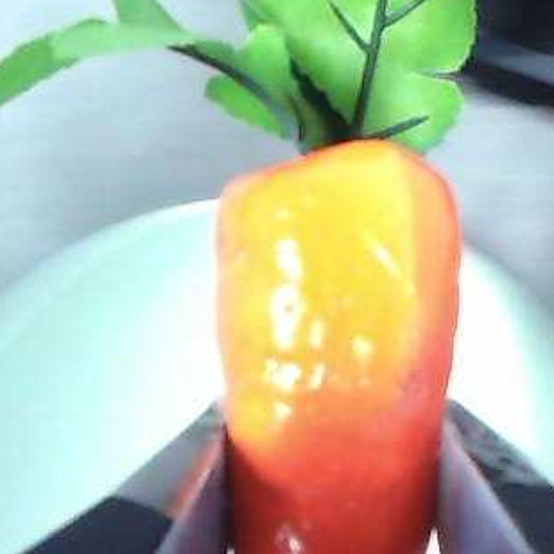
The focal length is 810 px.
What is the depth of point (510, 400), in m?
0.247
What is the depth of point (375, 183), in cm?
10.7
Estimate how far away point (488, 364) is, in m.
0.253
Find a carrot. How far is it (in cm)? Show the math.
Position in the image: (339, 241)
Opposite edges: (226, 420), (440, 420)
Apparent size = 440 - 226 = 214 px
Actual size ~ 2.9 cm
Depth = focal length * actual size / apparent size = 810 * 2.9 / 214 = 11.0 cm
